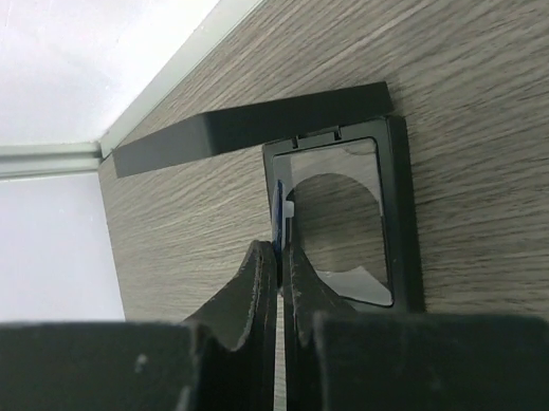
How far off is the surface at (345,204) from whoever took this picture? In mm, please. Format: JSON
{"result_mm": 155}

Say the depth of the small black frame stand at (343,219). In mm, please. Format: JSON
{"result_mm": 157}

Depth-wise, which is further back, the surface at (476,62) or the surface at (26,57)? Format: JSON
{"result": "surface at (26,57)"}

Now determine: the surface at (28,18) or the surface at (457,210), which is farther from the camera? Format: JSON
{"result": "surface at (28,18)"}

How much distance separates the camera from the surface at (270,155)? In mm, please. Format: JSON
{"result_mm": 175}

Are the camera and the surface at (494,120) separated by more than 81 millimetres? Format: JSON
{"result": true}

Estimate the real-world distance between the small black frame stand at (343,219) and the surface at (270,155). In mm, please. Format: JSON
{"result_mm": 42}

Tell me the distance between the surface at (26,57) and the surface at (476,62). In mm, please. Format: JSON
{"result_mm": 271}

